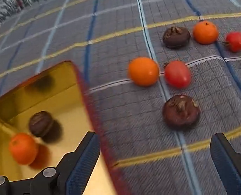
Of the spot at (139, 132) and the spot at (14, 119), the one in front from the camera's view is the spot at (139, 132).
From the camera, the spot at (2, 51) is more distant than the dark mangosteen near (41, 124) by 21.1 cm.
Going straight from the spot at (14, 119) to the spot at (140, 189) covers 22.3 cm.
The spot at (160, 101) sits 22.4 cm from the camera.
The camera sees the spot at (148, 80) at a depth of 22.5 cm.
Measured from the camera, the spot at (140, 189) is 17.4 cm away.
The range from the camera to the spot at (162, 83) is 23.8 cm.
